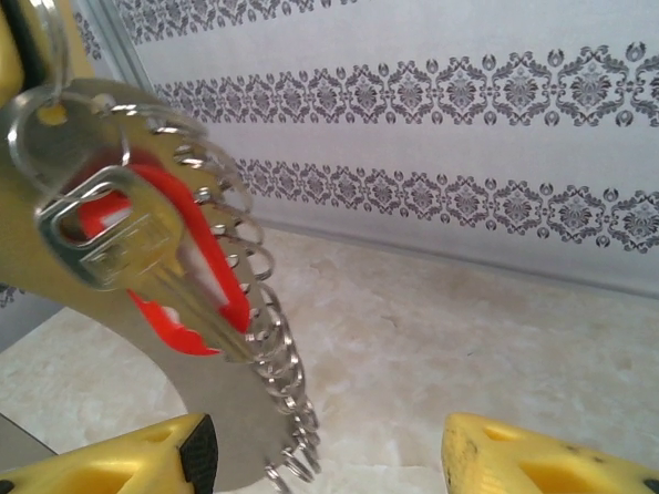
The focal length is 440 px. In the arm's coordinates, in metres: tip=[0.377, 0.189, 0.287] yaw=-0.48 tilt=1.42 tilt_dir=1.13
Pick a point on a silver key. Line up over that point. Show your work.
Silver key: at (137, 261)
Going straight down, the gripper lands: below the picture
Offset right in the picture ≈ -0.026 m
Offset up in the picture ≈ 0.011 m
Picture right, in the arm's axes = (cos(yaw), sin(yaw)) = (cos(-0.48), sin(-0.48)) = (0.887, -0.462)
Picture up, in the arm's axes = (-sin(yaw), cos(yaw)) = (0.462, 0.887)
Move = offset right × picture right + offset up × picture up = -0.026 × (0.887, -0.462) + 0.011 × (0.462, 0.887) = (-0.018, 0.022) m
Goal = tip + move = (0.377, 0.189) + (-0.018, 0.022) = (0.359, 0.211) m
Length of the move = √((-0.018)² + 0.022²) = 0.028 m
Lined up before moving (within 0.02 m)? 0.028 ≥ 0.02, so no
